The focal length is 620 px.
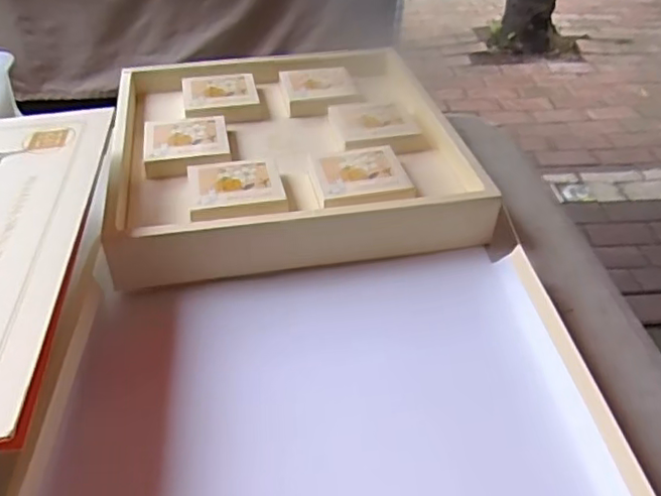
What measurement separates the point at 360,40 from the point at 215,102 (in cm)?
176.4

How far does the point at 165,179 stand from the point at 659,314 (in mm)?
1314

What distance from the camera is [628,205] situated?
2.063 metres

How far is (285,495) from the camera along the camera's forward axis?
438 mm

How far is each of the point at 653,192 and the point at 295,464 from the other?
2.060 metres

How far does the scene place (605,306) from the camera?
52.4 cm

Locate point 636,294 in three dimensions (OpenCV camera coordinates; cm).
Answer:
(76.6, 11.7, 155.0)

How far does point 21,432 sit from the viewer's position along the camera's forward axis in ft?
1.023

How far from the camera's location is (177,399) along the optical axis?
0.459 m

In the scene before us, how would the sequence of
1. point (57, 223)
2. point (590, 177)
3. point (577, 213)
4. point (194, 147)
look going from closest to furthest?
1. point (57, 223)
2. point (194, 147)
3. point (577, 213)
4. point (590, 177)

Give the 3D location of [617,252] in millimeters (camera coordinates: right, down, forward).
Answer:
(787, 12, 1698)

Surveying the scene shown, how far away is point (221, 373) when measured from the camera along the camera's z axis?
490 mm

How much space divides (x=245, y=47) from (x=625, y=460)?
6.882 feet

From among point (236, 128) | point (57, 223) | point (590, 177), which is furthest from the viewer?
point (590, 177)

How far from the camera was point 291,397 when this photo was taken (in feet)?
1.609

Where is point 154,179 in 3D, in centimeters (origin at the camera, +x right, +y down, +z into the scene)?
(-17.7, -6.9, 62.3)

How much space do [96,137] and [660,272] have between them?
1.554 meters

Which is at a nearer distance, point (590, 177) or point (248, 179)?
point (248, 179)

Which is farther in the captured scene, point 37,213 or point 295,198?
point 295,198

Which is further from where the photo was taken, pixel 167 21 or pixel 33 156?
pixel 167 21

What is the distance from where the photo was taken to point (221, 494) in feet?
1.389

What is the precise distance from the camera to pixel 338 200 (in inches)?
22.23

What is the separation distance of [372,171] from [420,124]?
12.6 cm
